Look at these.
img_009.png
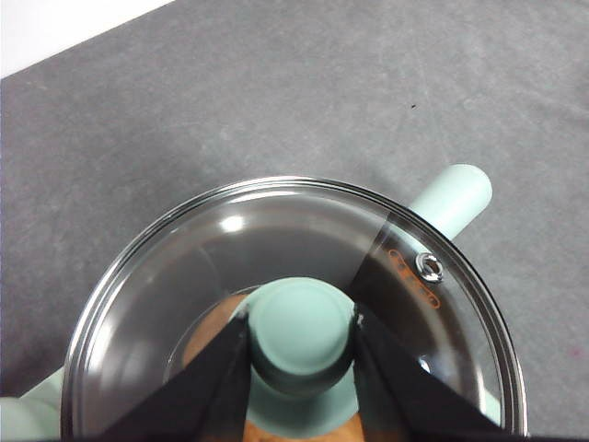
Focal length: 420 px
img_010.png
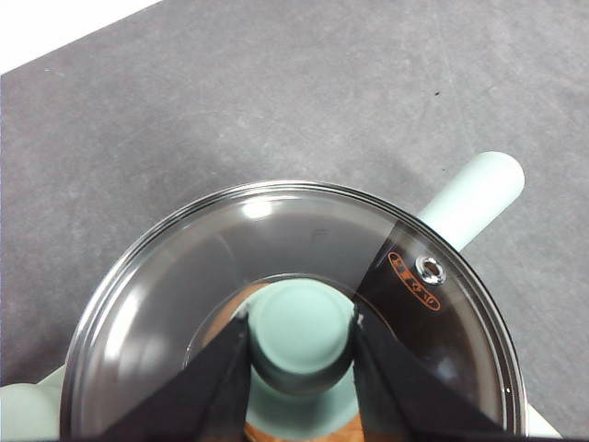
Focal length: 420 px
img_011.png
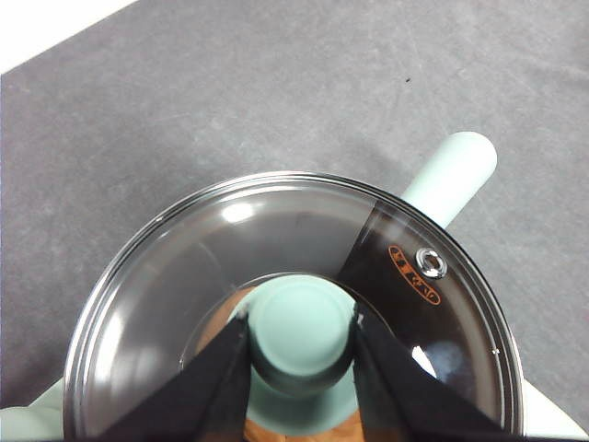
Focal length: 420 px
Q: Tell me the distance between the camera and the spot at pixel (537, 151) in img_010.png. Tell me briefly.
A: Roughly 37.7cm from the viewpoint.
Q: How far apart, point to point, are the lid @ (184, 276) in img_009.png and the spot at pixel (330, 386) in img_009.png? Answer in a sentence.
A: I'd say 10.0cm.
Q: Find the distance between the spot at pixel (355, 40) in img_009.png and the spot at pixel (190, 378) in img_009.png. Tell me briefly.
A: Approximately 45.0cm.
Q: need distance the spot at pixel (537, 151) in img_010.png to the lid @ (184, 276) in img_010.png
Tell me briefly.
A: Close to 33.9cm.
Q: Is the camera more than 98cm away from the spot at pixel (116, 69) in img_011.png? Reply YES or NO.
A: NO
